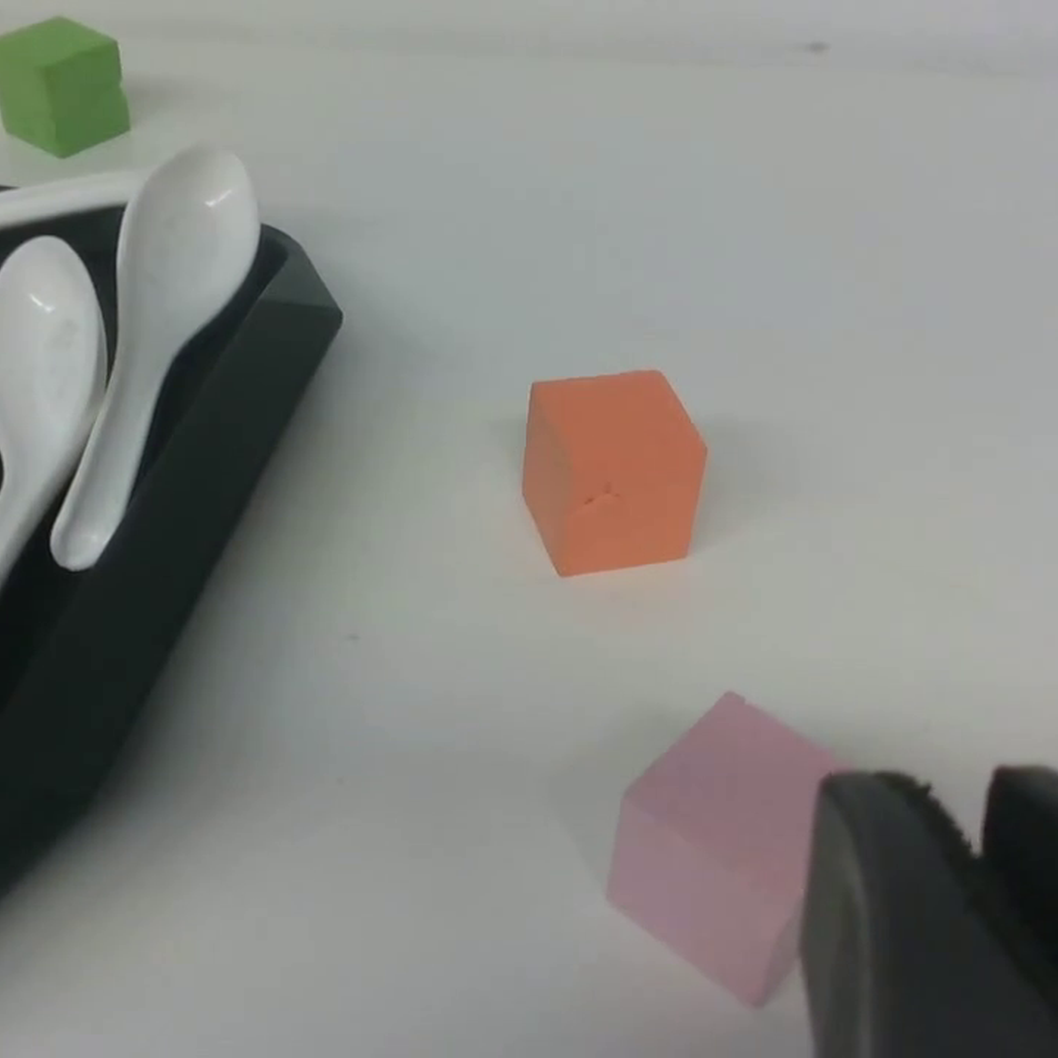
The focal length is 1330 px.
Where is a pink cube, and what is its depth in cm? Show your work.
Location: (717, 847)
Endpoints: (668, 945), (799, 734)
Size in pixels = √((799 − 668)² + (945 − 734)²) = 248 px
Real size ≈ 4.5 cm
Depth = focal length × real size ÷ size in pixels = 1330 × 4.5 ÷ 248 = 24.1 cm
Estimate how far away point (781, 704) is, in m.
0.286
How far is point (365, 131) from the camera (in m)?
0.492
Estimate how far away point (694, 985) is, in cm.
23.9
